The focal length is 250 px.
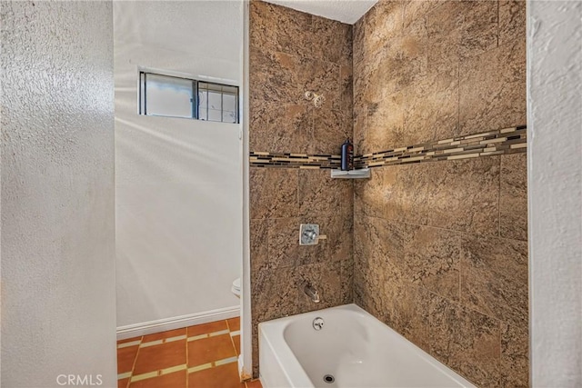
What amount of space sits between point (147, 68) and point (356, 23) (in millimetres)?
1805

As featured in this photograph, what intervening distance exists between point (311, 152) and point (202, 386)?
5.69 feet

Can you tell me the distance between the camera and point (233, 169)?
248cm

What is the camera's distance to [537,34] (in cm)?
29

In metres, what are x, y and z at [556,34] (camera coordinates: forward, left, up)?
(0.27, -0.29, 0.17)

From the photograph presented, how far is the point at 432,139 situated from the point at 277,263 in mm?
1232

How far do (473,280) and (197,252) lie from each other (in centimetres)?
212

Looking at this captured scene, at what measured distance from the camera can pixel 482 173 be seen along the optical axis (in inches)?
44.3

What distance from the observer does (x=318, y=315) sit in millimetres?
1784

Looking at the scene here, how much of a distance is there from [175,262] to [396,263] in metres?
1.89

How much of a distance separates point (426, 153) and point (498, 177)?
1.23 feet

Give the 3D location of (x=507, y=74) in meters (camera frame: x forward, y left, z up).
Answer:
(1.03, -0.89, 0.49)

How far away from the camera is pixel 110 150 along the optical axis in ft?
3.57

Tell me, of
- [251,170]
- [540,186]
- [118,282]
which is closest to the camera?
[540,186]

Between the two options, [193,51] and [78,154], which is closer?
[78,154]

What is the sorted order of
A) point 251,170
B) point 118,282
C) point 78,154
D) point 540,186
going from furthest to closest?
1. point 118,282
2. point 251,170
3. point 78,154
4. point 540,186

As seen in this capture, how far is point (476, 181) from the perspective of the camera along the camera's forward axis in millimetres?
1145

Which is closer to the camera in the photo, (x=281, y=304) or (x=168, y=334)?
(x=281, y=304)

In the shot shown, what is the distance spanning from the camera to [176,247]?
7.56 ft

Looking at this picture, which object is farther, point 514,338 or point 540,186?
point 514,338

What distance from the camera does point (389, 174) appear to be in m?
1.63

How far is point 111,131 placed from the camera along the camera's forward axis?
3.71ft

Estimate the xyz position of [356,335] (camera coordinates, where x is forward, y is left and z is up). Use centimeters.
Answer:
(177, -46, -101)
